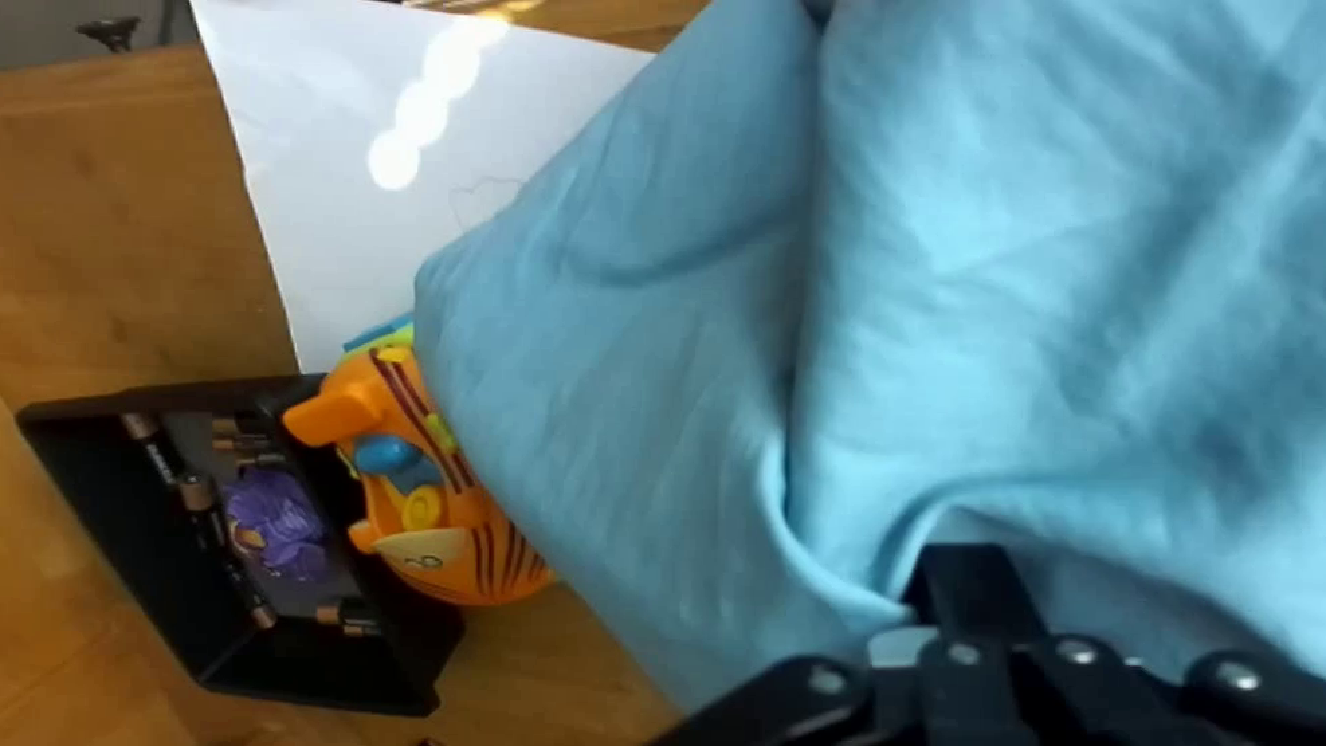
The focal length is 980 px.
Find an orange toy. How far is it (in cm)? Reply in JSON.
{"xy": [463, 550], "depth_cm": 37.4}
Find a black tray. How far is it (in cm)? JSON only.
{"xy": [130, 536], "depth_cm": 49.1}
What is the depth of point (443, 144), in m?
0.346
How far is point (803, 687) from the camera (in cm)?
11.8
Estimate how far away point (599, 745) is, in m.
0.522
